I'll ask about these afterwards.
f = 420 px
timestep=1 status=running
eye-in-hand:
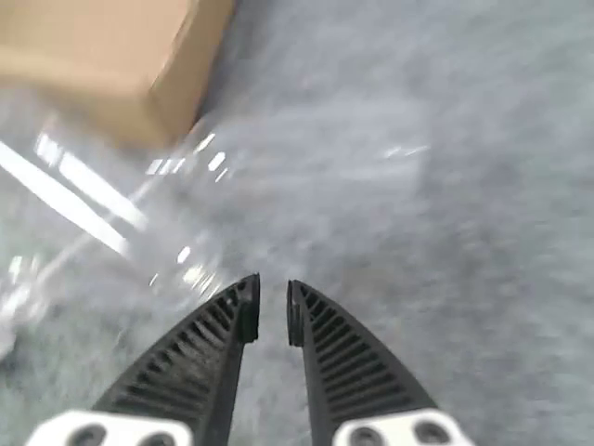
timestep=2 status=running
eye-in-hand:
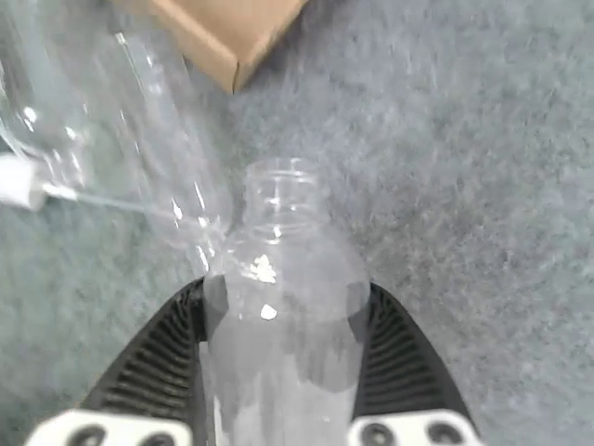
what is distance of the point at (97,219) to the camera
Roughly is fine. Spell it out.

Nine inches.

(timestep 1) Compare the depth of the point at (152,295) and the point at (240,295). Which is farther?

The point at (152,295).

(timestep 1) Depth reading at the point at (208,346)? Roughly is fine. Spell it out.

Four inches.

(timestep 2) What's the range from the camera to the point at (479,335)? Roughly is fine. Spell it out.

Ten inches.

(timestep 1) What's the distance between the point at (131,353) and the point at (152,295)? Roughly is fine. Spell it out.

One inch.

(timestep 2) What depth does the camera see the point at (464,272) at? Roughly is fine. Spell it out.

Ten inches.

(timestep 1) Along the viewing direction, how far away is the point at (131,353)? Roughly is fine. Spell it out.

Seven inches.

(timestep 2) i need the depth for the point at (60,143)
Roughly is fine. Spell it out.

Nine inches.

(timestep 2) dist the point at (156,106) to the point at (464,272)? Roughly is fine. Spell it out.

Eight inches.

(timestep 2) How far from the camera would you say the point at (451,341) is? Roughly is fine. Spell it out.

Ten inches.

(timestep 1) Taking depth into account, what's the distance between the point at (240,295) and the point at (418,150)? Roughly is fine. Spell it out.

Five inches.

